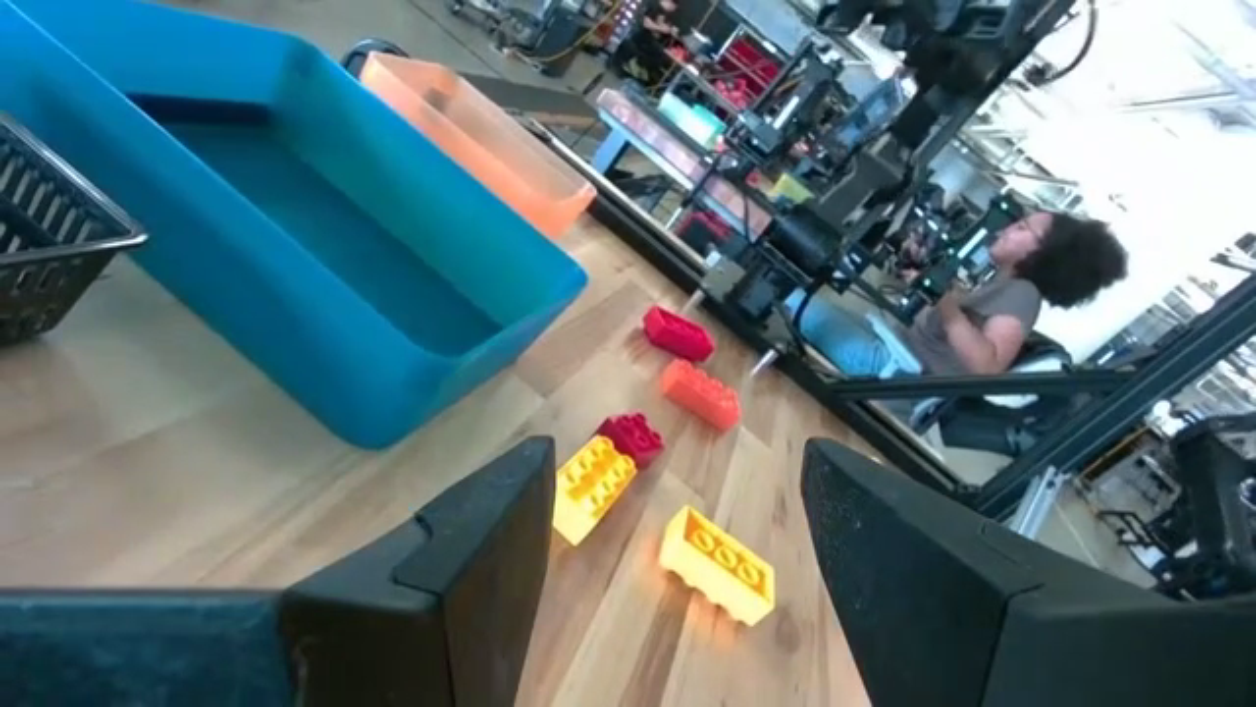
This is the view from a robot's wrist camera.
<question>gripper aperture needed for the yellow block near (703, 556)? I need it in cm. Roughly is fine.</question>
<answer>About 3 cm.</answer>
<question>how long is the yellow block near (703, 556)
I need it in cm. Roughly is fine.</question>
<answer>Roughly 7 cm at its longest.</answer>
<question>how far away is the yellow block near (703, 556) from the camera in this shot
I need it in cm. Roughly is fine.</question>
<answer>33 cm or so.</answer>
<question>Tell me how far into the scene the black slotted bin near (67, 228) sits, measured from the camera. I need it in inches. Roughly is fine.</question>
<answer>Close to 9 in.</answer>
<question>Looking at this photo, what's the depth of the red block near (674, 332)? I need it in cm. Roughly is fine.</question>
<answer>It's roughly 56 cm from the lens.</answer>
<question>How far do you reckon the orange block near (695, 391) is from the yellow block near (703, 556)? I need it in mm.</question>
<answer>Looks like 184 mm.</answer>
